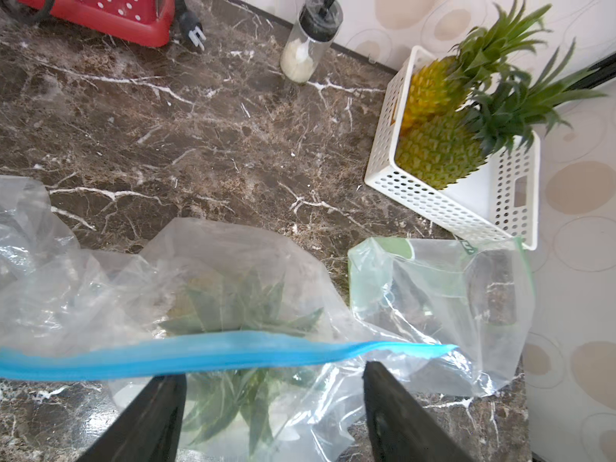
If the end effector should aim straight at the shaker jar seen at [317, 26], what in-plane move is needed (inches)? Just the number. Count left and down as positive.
(-2.6, -6.6)

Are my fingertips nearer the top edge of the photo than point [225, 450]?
yes

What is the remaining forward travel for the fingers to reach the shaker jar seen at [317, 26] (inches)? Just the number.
15.6

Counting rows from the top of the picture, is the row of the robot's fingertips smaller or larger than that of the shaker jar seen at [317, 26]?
larger

